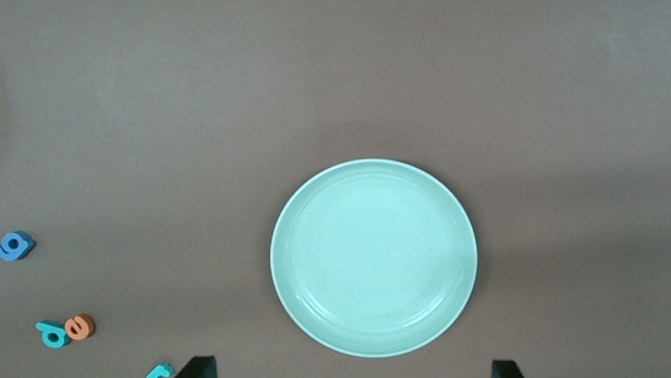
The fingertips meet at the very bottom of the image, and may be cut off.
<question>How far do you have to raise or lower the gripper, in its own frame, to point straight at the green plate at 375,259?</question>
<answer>3.5 centimeters down</answer>
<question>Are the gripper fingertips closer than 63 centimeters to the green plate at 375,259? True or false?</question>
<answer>true</answer>
